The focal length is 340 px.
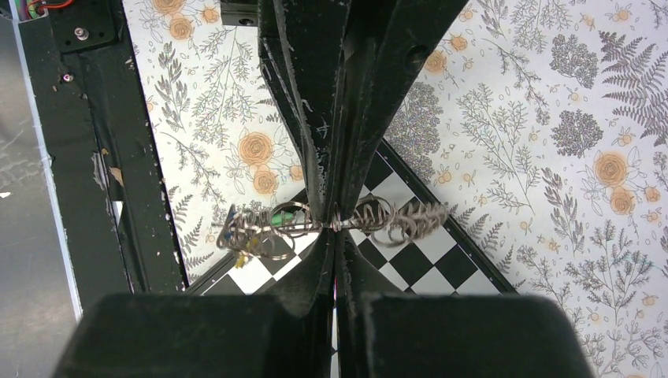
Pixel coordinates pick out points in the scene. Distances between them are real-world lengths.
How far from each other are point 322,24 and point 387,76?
0.093 feet

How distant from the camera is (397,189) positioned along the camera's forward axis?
1.253 feet

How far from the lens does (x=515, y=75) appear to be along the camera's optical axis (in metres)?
0.413

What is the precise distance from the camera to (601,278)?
400 millimetres

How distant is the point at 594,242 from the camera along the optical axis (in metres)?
0.403

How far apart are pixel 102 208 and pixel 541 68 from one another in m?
0.551

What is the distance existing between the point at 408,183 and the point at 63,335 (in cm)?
43.0

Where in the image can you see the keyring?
(398, 220)

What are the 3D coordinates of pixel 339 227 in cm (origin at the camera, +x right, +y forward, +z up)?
(0.1, 14.4, -1.5)

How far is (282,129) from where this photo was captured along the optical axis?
40.5cm

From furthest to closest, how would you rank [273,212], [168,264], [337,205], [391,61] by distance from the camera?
[168,264], [273,212], [337,205], [391,61]

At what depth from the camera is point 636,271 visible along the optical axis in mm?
401

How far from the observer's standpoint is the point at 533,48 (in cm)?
41.5

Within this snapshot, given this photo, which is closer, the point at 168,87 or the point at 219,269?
the point at 219,269

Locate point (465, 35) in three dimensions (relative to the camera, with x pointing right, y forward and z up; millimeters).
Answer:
(158, 415, 194)

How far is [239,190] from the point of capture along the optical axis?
1.312 feet

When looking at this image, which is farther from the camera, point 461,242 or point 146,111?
point 146,111

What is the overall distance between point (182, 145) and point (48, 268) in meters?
0.208
